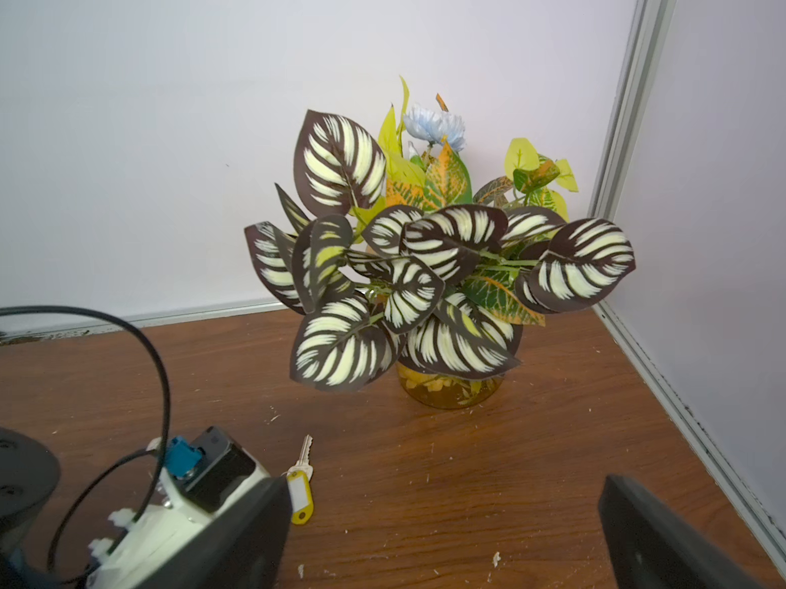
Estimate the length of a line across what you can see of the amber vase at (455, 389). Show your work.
Real size ~ 11.2 cm
Edge pixels: (400, 383), (492, 394)
Size in the image = sqrt((492 - 400)**2 + (394 - 383)**2) = 93 px
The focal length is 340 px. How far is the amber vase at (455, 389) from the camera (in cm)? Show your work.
Depth = focal length * real size / size in the image = 340 * 11.2 / 93 = 40.9 cm
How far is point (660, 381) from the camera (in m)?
0.46
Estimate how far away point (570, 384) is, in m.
0.42
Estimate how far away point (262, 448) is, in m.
0.38
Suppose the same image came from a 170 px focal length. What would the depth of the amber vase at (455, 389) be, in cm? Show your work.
Depth = focal length * real size / size in the image = 170 * 11.2 / 93 = 20.5 cm
